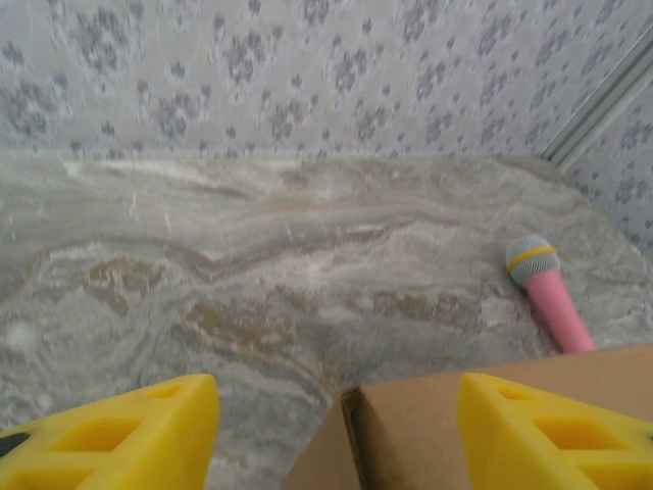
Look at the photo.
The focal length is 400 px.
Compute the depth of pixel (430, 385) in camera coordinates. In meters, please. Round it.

0.13 m

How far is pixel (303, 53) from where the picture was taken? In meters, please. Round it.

0.39 m

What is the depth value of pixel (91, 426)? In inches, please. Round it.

3 in

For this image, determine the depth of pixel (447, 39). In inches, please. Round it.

17 in

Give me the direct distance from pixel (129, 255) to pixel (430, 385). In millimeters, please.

261 mm

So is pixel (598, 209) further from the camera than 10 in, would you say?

Yes

